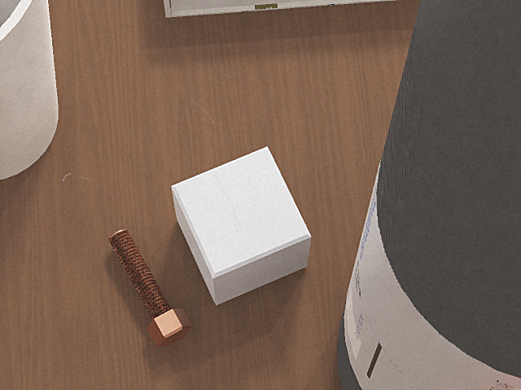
Check which of pixel <383, 278> and pixel <74, 134> is farther from the camera. Tell me briefly. Probably pixel <74, 134>.
By how much does the camera's distance to the cube near <242, 225> exceed its distance to pixel <362, 291>? Give it in metres. Tell me briefly. The cube near <242, 225> sits 0.079 m further back.
The cube near <242, 225> to pixel <383, 278>, how far? Give it in metres. Tell me briefly. roughly 0.122 m
How much distance separates the camera from the bolt near <152, 297>? Give it in metres. Tell me briefly. 0.451 m from the camera.
Given pixel <422, 105> and pixel <101, 213>, return the one closer to the camera. Tell me briefly. It's pixel <422, 105>.
Measure pixel <101, 213> to the bolt near <152, 297>, straight line. Give it in metres. Tell me briefly. 0.041 m
Range to pixel <225, 278>? Give it in metres. Tell me briefly. About 0.433 m.
